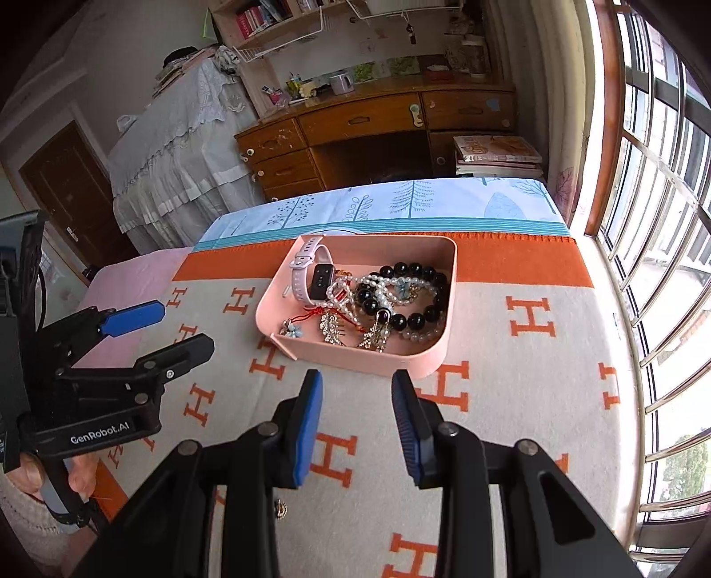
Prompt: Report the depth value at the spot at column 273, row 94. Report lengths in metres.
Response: 1.090 m.

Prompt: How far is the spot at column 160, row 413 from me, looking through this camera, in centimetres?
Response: 27.0 cm.

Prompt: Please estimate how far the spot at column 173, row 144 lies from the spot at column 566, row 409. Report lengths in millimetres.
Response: 1747 mm.

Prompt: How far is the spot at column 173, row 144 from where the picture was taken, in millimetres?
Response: 1033 mm.

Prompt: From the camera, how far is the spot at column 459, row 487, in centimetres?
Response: 5.2 cm.

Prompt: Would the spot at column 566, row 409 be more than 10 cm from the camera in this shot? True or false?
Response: True.

